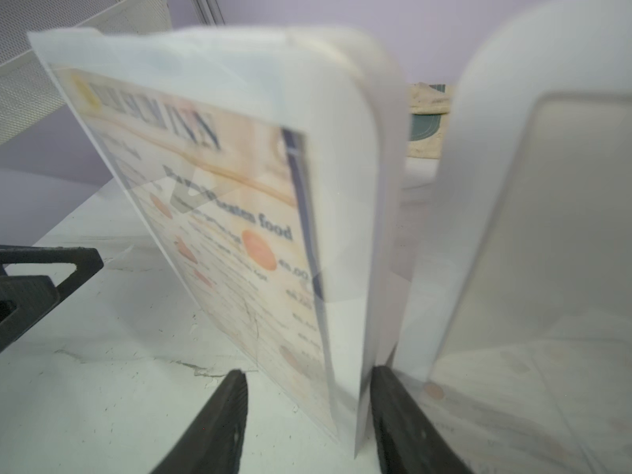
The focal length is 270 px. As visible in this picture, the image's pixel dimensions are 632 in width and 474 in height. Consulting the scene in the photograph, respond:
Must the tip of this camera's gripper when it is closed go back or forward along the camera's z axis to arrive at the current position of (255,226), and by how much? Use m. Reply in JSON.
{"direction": "back", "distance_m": 0.020}

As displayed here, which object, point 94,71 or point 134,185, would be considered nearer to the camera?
point 94,71

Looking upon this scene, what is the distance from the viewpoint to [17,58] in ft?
0.826

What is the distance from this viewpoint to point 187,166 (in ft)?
0.256

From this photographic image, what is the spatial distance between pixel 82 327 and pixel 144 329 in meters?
0.083

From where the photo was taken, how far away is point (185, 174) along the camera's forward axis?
8.3cm

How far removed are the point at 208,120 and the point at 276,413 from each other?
8.22 inches

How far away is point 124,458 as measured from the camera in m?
0.207

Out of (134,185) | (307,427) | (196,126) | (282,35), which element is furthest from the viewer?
(307,427)

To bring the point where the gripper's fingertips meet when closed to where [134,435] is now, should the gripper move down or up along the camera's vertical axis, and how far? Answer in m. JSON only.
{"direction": "down", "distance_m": 0.103}

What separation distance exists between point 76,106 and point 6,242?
477mm

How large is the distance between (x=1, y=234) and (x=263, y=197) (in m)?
0.577

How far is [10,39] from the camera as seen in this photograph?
0.322 meters

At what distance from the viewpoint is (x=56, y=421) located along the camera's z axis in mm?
234

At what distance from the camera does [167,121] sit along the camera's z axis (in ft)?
0.231

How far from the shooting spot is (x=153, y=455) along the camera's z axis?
8.05 inches

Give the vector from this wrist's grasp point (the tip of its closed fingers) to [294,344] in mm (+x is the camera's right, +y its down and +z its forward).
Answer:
(-7, -2, 29)

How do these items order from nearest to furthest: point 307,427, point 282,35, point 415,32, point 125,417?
1. point 282,35
2. point 307,427
3. point 125,417
4. point 415,32

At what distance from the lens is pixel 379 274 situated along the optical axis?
64mm

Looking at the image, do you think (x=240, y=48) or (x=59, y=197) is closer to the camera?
(x=240, y=48)

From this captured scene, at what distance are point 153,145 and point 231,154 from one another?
43mm

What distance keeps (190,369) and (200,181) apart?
0.216 m

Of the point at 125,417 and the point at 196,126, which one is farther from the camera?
the point at 125,417

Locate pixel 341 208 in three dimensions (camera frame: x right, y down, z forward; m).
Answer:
(0.005, -0.005, 0.054)

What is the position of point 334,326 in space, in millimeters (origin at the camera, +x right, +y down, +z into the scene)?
(6, 27, 86)

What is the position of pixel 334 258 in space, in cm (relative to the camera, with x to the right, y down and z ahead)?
(0.4, 0.5, 6.5)

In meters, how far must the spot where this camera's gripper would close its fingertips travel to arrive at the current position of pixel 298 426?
0.129
